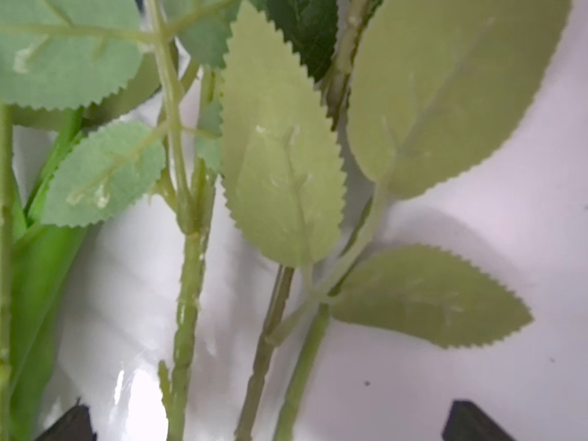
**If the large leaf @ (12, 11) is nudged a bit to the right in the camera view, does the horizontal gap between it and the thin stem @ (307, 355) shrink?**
yes

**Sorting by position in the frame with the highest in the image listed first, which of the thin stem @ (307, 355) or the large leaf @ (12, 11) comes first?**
the large leaf

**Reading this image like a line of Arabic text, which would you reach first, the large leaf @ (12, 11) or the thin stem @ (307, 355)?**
the thin stem

